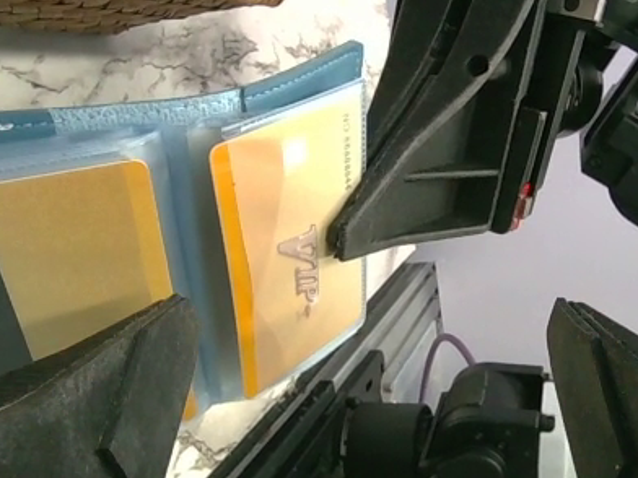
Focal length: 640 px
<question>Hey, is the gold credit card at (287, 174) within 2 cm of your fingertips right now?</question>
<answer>no</answer>
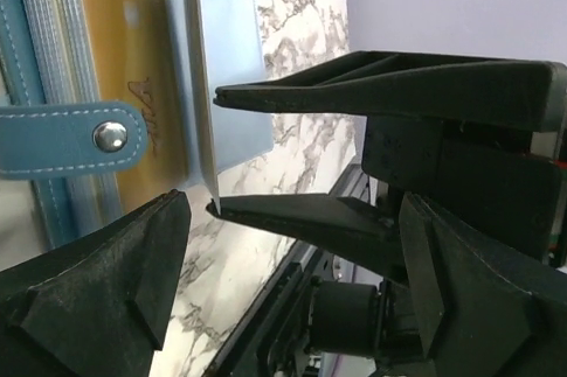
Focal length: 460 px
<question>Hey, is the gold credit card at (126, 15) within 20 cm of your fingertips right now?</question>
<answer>yes</answer>
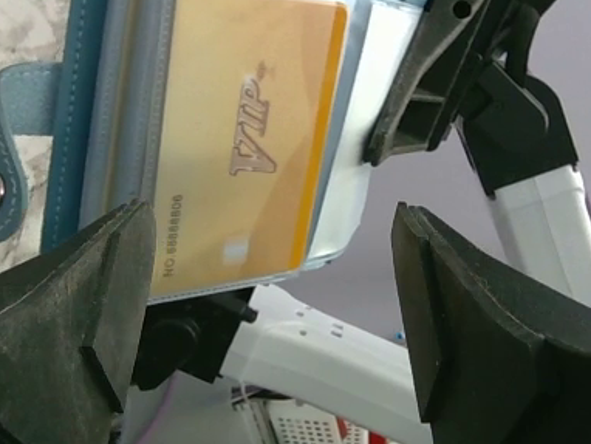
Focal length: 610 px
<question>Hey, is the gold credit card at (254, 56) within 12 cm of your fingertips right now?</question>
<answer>yes</answer>
